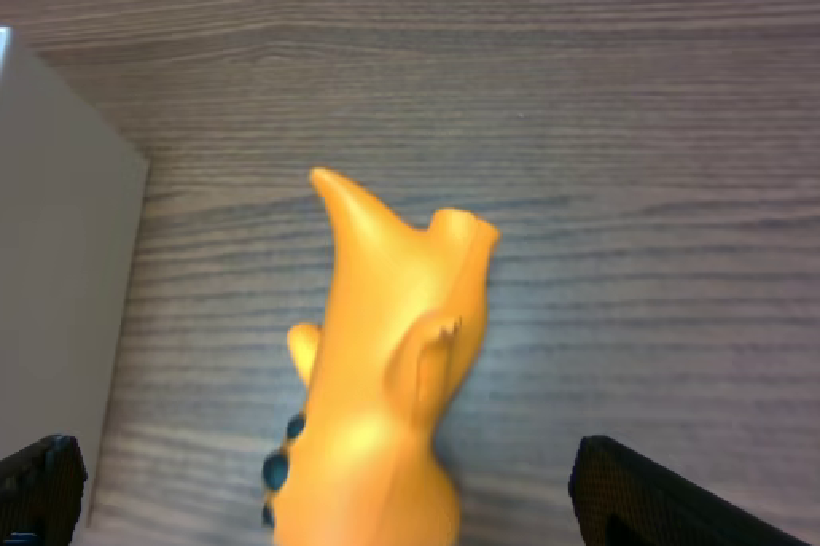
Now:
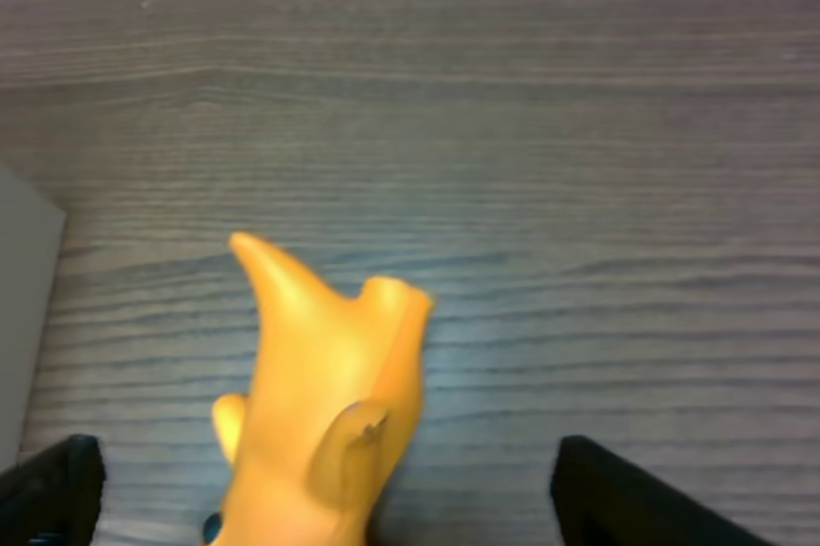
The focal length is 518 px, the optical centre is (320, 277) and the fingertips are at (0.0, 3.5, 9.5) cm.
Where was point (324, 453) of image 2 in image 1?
[401, 355]
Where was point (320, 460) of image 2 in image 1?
[398, 362]
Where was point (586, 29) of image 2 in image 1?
out of view
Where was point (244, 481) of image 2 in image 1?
[324, 386]
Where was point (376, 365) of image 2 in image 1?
[448, 282]
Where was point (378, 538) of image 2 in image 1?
[440, 453]
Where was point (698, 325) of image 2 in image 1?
[761, 266]
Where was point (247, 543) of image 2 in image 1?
[326, 442]
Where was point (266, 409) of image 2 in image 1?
[345, 324]
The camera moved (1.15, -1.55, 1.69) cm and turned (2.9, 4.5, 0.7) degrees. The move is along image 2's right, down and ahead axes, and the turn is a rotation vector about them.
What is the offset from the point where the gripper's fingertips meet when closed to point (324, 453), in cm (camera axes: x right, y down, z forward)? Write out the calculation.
Match in image 1: (401, 355)
Lens distortion: small
Without the rotation = (401, 355) rotated by (-2.9, -4.5, -0.7) degrees = (361, 380)
Parallax in y = 380 − 453 = -73 px
Pixels from centre = 380 − 277 = 103 px
Depth = (focal length × move down − pixels from centre × move ahead) / parallax = (518 × (-1.55) − 103 × 1.69) / (-73) = (-802.9 − 174.07) / (-73) = -976.97 / (-73) = 13.4 cm
Right of the camera = (x − centre x) × depth / focal length = (324 − 320) × 13.4 / 518 = 0.1 cm
Down from the camera = (y − centre y) × depth / focal length = (453 − 277) × 13.4 / 518 = 4.6 cm
Offset = (right, down, depth) − fingertips = (0.1, 4.6, 13.4) − (0.0, 3.5, 9.5) = (0.1, 1.1, 3.9) cm
Between the fingers? no
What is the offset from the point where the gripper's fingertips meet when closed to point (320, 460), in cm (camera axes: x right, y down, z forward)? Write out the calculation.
Match in image 1: (398, 362)
Lens distortion: small
Without the rotation = (398, 362) rotated by (-2.9, -4.5, -0.7) degrees = (359, 388)
Parallax in y = 388 − 460 = -72 px
Pixels from centre = 388 − 277 = 111 px
Depth = (focal length × move down − pixels from centre × move ahead) / parallax = (518 × (-1.55) − 111 × 1.69) / (-72) = (-802.9 − 187.59) / (-72) = -990.49 / (-72) = 13.8 cm
Right of the camera = (x − centre x) × depth / focal length = (320 − 320) × 13.8 / 518 = 0.0 cm
Down from the camera = (y − centre y) × depth / focal length = (460 − 277) × 13.8 / 518 = 4.9 cm
Offset = (right, down, depth) − fingertips = (0.0, 4.9, 13.8) − (0.0, 3.5, 9.5) = (0.0, 1.4, 4.3) cm
Between the fingers? no
